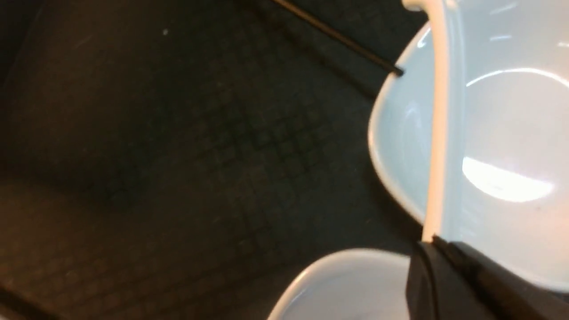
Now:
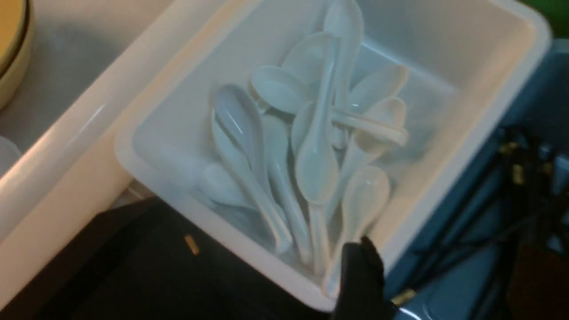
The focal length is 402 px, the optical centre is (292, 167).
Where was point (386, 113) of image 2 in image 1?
out of view
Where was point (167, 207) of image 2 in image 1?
out of view
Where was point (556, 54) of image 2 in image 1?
out of view
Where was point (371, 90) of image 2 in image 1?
out of view
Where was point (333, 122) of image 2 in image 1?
out of view
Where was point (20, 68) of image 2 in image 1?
out of view
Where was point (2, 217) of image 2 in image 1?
out of view
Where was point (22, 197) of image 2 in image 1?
out of view
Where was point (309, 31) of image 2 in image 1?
out of view
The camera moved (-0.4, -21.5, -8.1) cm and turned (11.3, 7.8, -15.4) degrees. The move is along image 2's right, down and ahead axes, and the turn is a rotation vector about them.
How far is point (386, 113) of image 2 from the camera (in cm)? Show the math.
In image 1: out of view, so can't triangulate
Depth: about 38.0 cm
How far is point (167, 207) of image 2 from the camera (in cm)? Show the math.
In image 1: out of view, so can't triangulate
Depth: about 37.5 cm
